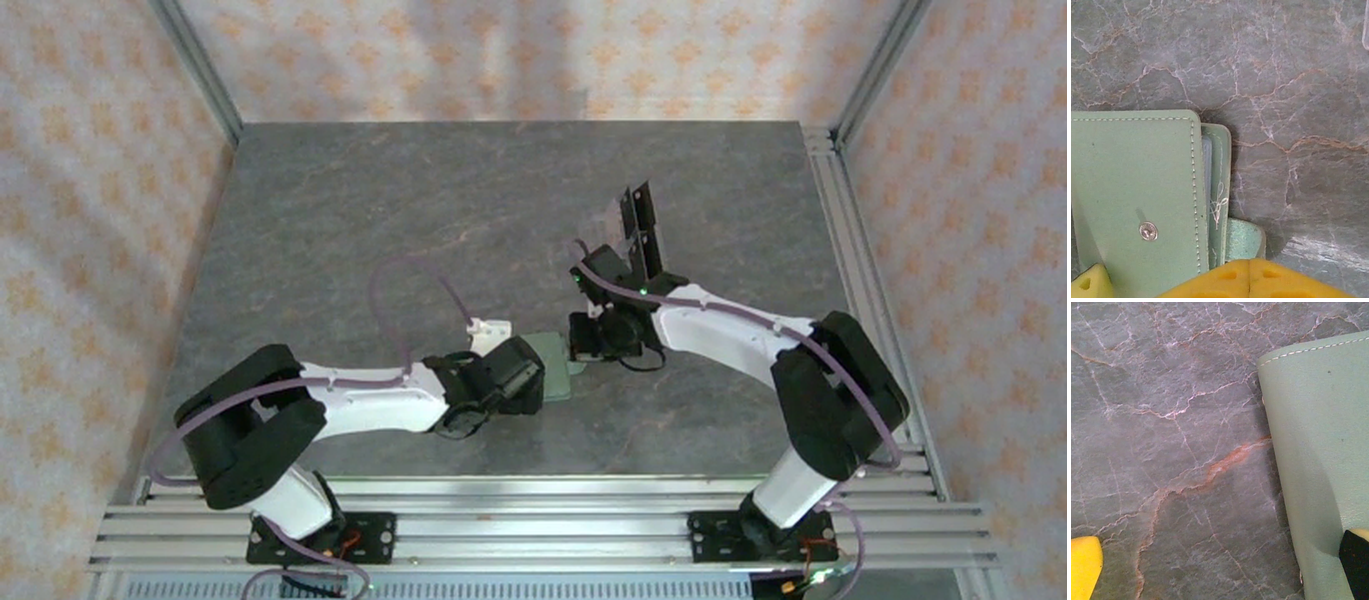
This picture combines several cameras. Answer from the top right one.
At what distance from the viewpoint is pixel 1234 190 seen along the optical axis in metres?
0.132

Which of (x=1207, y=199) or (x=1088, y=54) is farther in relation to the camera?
(x=1088, y=54)

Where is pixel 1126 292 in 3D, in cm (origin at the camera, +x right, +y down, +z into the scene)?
(-4.5, 6.9, 14.7)

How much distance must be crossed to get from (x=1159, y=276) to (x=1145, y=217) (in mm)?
29

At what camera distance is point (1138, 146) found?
0.126 metres

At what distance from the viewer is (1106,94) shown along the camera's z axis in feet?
0.491

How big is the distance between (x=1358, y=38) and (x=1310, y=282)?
0.085 meters

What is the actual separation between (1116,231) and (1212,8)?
0.105 m

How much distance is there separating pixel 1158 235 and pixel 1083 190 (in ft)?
0.135

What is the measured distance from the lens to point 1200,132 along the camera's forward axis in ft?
0.395

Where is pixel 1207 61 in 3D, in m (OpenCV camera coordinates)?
(-0.005, -0.036, 0.128)

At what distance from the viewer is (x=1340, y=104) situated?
11.1cm

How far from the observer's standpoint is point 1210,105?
13.1cm

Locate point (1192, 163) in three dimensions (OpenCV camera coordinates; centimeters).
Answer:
(-1.1, 0.6, 12.2)

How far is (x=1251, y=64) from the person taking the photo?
121 millimetres

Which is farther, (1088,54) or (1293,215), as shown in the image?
(1088,54)

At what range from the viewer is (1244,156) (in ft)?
0.421

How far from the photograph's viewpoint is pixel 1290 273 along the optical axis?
7.6 cm

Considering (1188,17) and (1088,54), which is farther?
(1088,54)

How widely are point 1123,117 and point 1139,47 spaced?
3.5 centimetres
